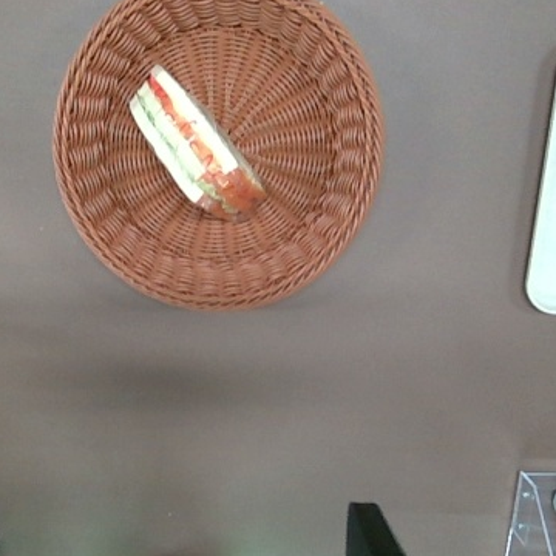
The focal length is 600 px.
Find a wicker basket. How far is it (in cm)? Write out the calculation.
Pixel: (255, 48)
Edges: (54, 138), (382, 138)
Size in the image = 382 - 54 = 328 px
Actual size ≈ 28.8 cm
Distance from the camera = focal length * actual size / size in the image = 600 * 28.8 / 328 = 52.7 cm
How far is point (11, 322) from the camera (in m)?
0.64
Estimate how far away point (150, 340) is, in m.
0.64
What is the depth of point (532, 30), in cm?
54.6
